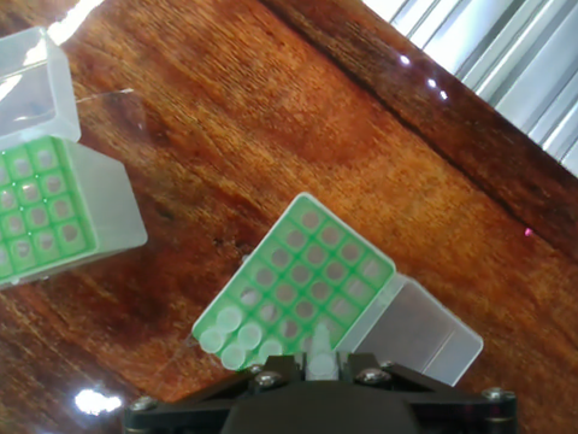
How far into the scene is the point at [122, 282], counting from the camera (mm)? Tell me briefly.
The camera sees the point at [122, 282] at a depth of 517 mm.
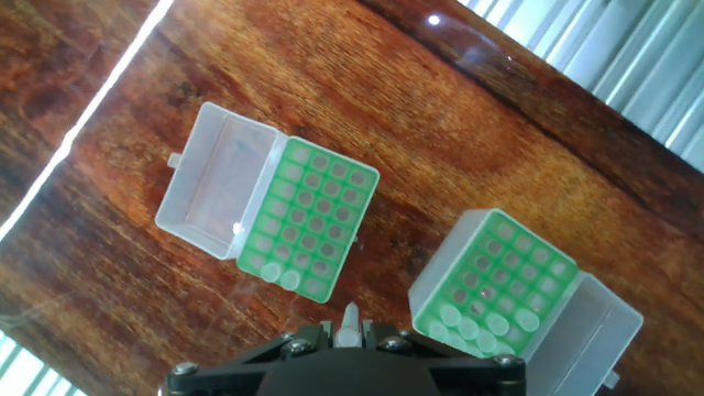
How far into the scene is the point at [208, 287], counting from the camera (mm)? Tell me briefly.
The camera sees the point at [208, 287] at a depth of 561 mm.
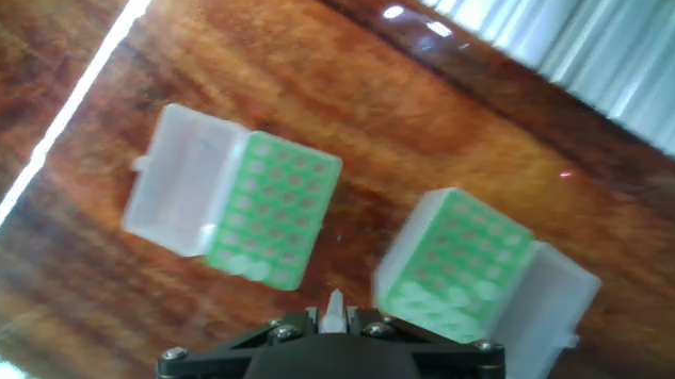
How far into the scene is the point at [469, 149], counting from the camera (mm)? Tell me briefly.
The camera sees the point at [469, 149] at a depth of 556 mm.
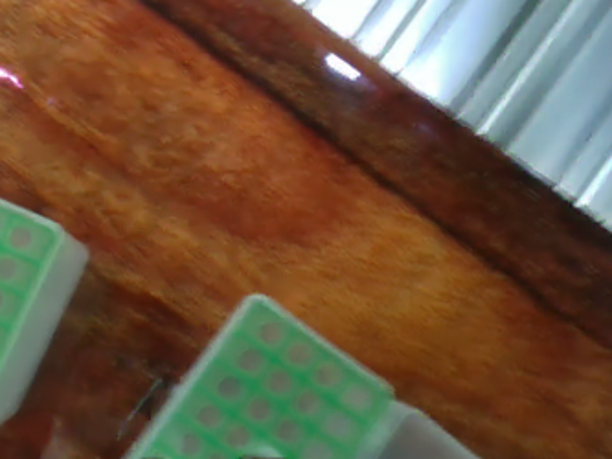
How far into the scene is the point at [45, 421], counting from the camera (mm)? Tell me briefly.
The camera sees the point at [45, 421] at a depth of 517 mm.
